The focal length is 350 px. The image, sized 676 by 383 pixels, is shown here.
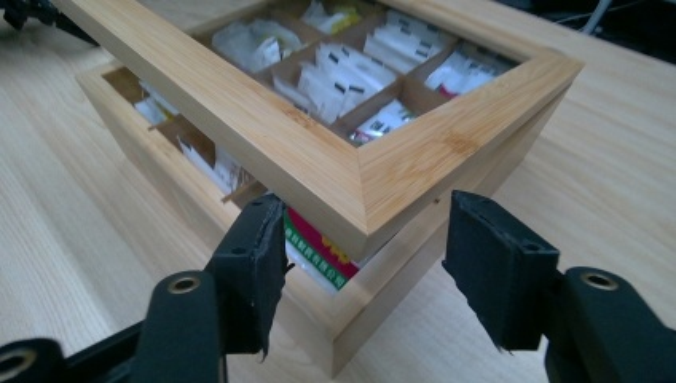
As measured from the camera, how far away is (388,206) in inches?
3.20

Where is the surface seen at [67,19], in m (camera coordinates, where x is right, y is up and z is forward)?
(-0.261, 0.167, 0.333)

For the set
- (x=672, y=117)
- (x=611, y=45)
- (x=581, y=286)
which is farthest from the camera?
(x=611, y=45)

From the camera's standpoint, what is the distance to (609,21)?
1.700 meters

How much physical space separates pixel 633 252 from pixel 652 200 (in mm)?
59

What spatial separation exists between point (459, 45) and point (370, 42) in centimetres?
6.5

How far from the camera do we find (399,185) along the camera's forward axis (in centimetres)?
8.7

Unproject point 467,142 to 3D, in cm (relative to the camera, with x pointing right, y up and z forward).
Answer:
(4.0, 1.5, 10.6)

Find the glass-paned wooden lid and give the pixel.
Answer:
(334,171)

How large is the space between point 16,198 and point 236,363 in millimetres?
205

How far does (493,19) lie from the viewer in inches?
16.65

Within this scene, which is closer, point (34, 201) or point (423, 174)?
point (423, 174)

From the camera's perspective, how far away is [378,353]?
19.0cm

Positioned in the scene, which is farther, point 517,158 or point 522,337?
point 517,158

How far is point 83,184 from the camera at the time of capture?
25.5 centimetres

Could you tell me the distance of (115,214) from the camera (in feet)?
0.786

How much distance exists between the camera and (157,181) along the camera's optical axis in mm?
220

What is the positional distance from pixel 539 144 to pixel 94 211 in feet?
1.149
